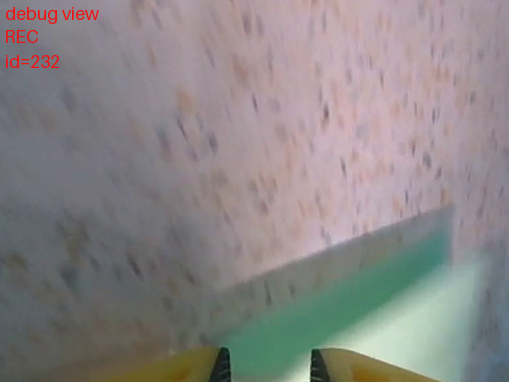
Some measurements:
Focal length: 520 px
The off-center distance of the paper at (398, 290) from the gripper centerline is 3.6 cm right.
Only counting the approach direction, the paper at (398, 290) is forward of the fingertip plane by 5.0 cm.
